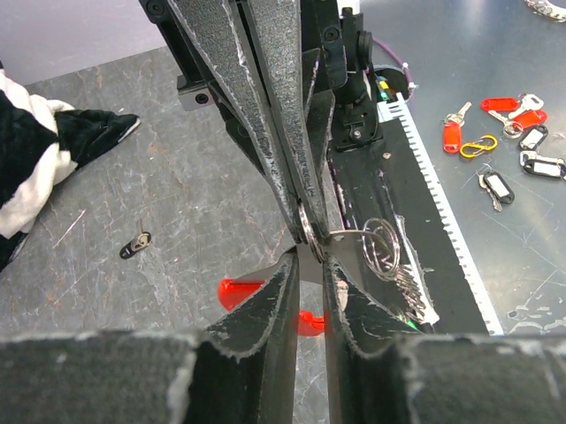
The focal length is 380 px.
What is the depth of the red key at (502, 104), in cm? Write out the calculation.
Physical span ≈ 4.9 cm
Endpoints: (481, 104), (518, 104)
Span in the image = 518 - 481 = 37 px
Distance = focal length * physical span / span in the image = 380 * 4.9 / 37 = 50.3 cm
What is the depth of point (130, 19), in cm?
71.7
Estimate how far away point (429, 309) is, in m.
0.42
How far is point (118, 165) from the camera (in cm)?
60.2
